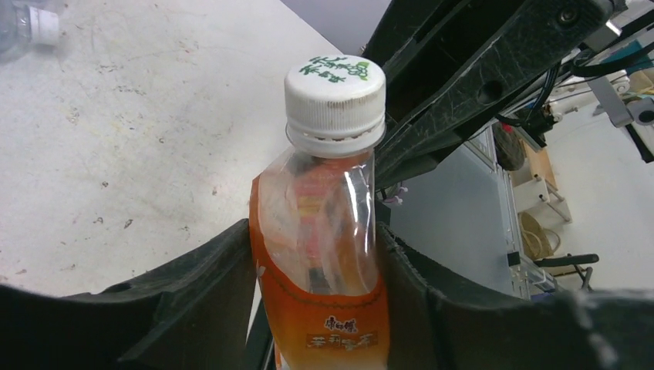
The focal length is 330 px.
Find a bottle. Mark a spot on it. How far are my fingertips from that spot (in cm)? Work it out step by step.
Where the fingertips would meet: at (313, 227), depth ≈ 14.9 cm
Bottle: at (319, 231), depth ≈ 10.6 cm
Ahead = object depth − fingertip depth = 10.6 − 14.9 = -4.3 cm
Right of the fingertips ≈ 0.3 cm
Down from the fingertips ≈ -0.3 cm
Distance = √(ahead² + right² + down²) = √((-4.3)² + 0.3² + (-0.3)²) = 4.3 cm
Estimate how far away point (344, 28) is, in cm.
69.7
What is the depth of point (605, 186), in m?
2.047
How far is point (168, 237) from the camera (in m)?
0.338
